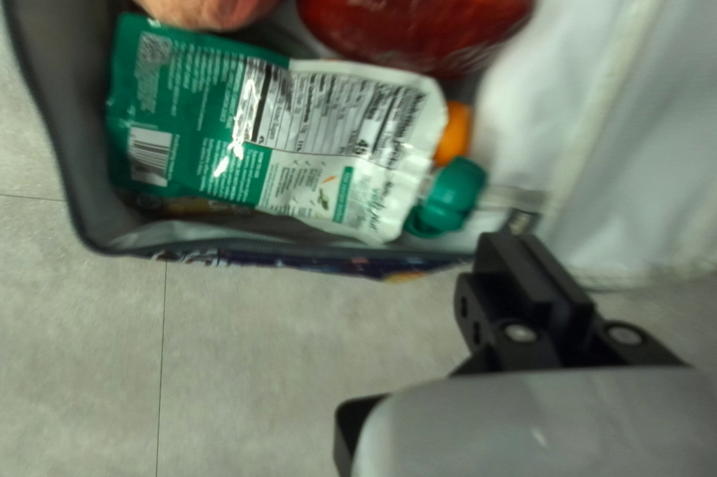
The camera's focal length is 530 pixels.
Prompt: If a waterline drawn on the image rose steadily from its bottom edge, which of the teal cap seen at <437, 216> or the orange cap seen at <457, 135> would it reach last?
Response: The orange cap.

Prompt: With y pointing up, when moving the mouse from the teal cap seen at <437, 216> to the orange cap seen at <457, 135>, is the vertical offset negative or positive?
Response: Positive.

